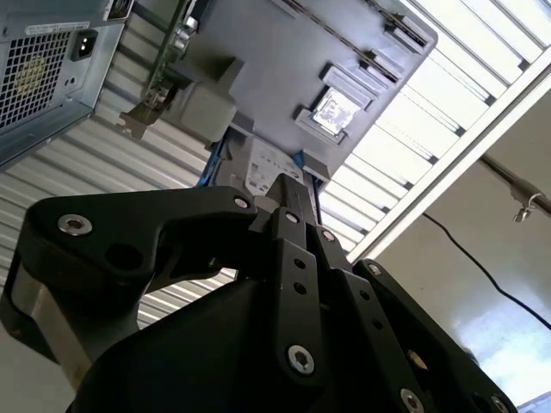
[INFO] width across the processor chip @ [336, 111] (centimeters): 3.5
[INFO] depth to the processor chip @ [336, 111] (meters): 0.333
